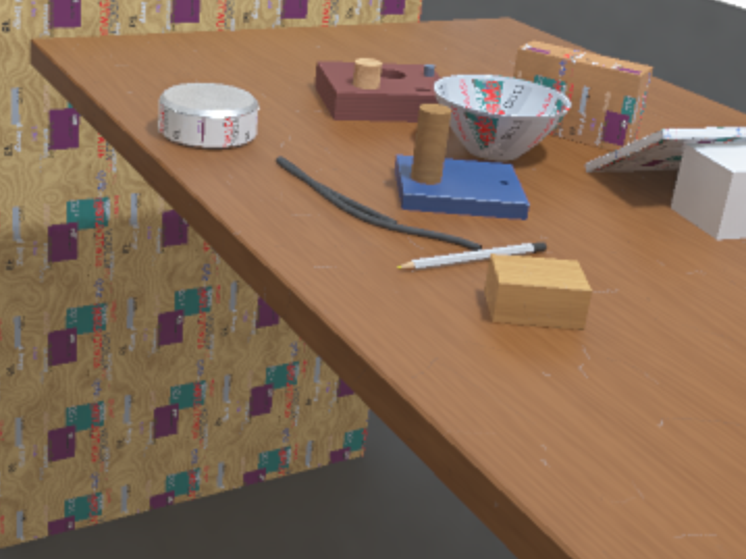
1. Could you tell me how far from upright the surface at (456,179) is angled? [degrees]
approximately 90 deg
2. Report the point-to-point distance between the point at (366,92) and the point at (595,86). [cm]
approximately 21 cm
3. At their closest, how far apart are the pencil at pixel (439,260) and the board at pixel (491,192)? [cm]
approximately 5 cm
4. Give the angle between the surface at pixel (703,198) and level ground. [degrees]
approximately 90 deg
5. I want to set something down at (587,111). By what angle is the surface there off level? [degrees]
approximately 90 deg
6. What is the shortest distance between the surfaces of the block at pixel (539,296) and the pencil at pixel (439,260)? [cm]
approximately 4 cm
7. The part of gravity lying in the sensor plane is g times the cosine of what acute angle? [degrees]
approximately 26 deg
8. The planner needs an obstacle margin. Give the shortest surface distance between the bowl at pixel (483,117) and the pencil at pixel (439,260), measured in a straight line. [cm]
approximately 15 cm
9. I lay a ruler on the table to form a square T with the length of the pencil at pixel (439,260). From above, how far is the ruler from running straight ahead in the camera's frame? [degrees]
approximately 29 deg
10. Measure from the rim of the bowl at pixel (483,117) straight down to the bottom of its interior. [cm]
approximately 5 cm
